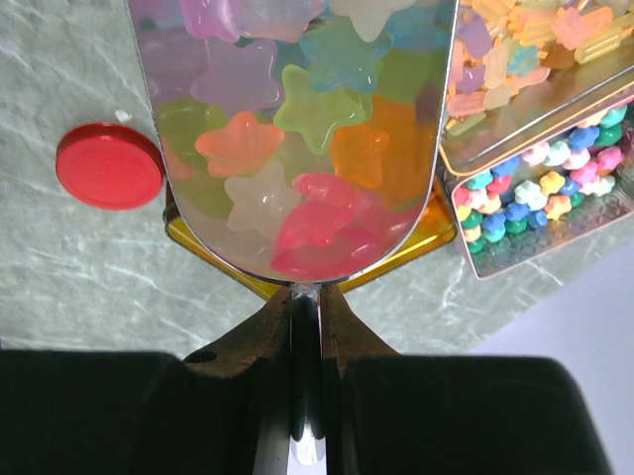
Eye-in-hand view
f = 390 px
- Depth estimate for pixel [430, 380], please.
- 3.5 centimetres
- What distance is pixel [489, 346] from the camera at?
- 71.0 centimetres
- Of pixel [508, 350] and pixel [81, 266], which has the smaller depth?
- pixel [81, 266]
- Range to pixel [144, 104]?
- 23.4 centimetres
